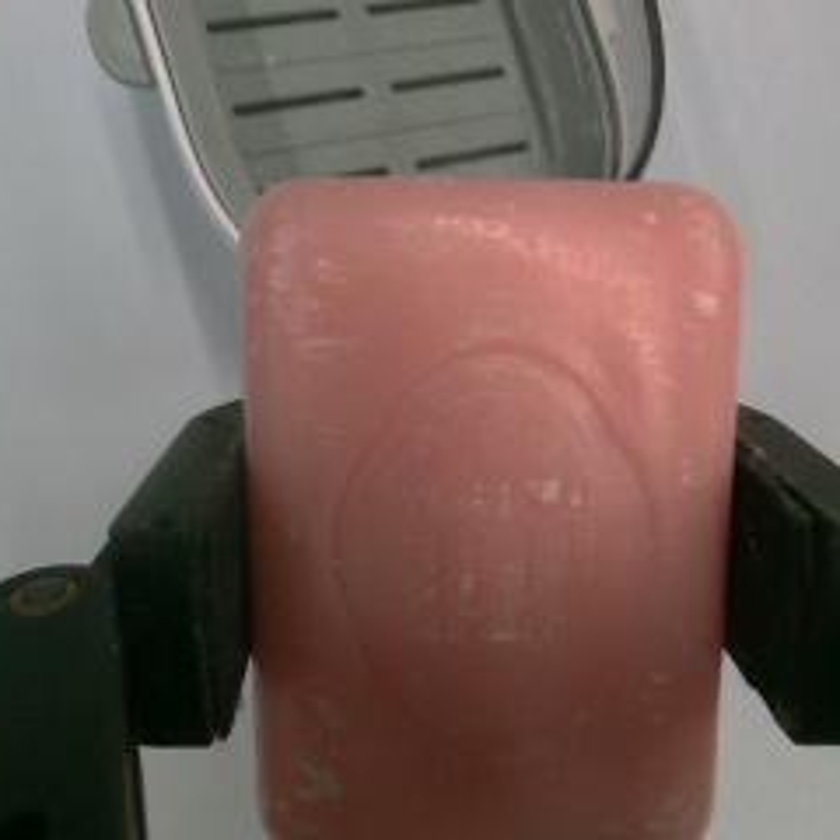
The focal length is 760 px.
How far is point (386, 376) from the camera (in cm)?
7.3
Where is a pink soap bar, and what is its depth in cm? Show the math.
Position in the image: (491, 320)
Opposite edges: (253, 509), (726, 509)
Span in the image = 726 - 253 = 473 px
Actual span ≈ 4.9 cm
Distance = focal length * actual span / span in the image = 760 * 4.9 / 473 = 7.9 cm
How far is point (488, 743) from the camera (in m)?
0.08
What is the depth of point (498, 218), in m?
0.07
